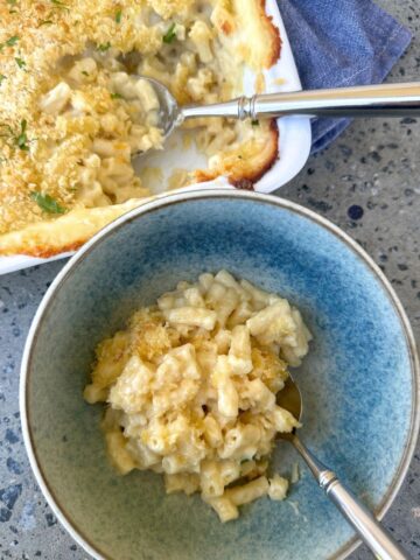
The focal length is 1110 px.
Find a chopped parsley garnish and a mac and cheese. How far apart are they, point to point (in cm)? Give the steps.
Chopped parsley garnish: pixel (47, 203), depth ~ 56.5 cm
Mac and cheese: pixel (201, 390), depth ~ 52.2 cm
Offset in the image plane ~ 12.0 cm
Depth offset = 56.5 - 52.2 = 4.3 cm
Total distance = sqrt(offset in the image plane**2 + depth offset**2) = sqrt(12.0**2 + 4.3**2) = 12.7 cm
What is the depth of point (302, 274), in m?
0.554
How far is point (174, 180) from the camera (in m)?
0.612
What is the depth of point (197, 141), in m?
0.616
